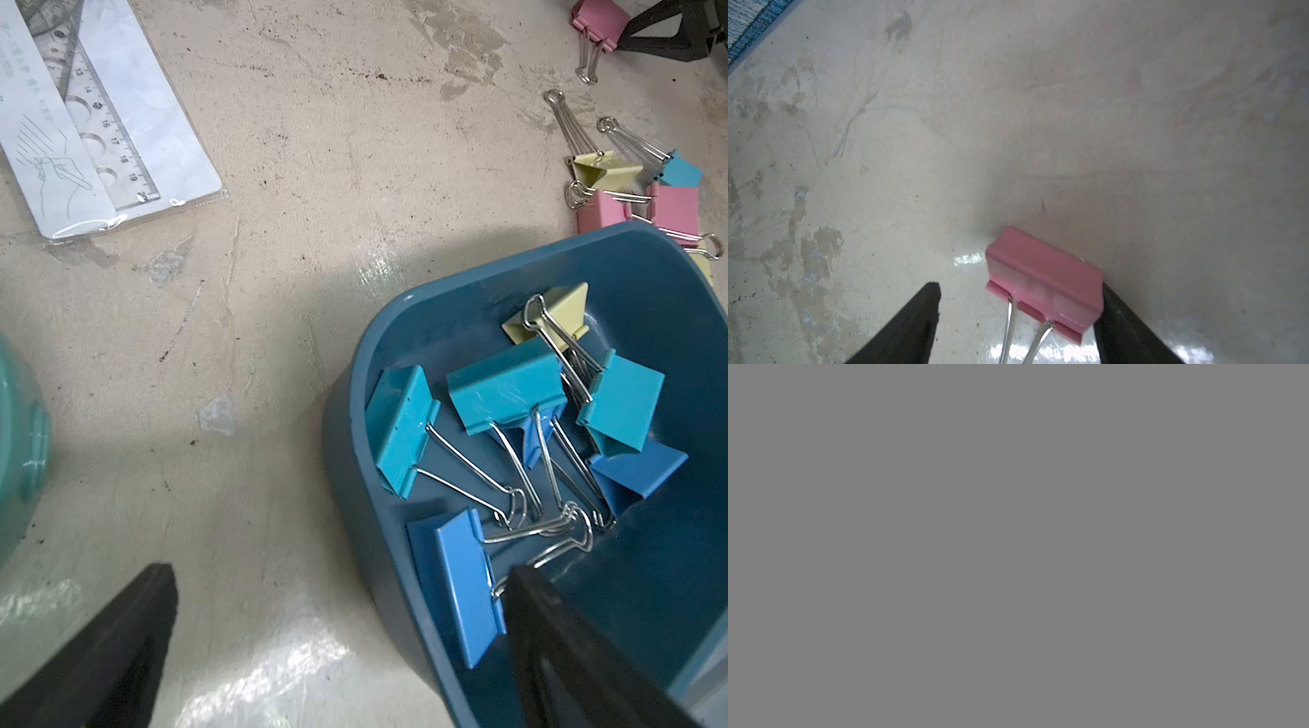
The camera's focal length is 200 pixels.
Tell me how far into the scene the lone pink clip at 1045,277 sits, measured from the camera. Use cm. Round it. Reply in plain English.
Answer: Roughly 9 cm.
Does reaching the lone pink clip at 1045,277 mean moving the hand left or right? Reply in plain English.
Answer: That's right.
